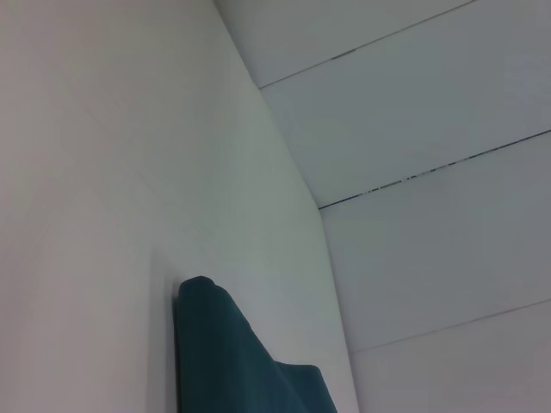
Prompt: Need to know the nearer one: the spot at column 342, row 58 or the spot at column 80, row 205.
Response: spot at column 80, row 205

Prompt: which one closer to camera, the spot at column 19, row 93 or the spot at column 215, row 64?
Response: spot at column 19, row 93

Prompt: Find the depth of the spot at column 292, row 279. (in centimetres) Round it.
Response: 75

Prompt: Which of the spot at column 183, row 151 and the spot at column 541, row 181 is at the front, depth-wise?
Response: spot at column 183, row 151

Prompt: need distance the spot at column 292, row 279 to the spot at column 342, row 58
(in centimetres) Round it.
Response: 43

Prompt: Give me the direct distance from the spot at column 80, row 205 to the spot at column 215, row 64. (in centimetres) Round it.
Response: 46

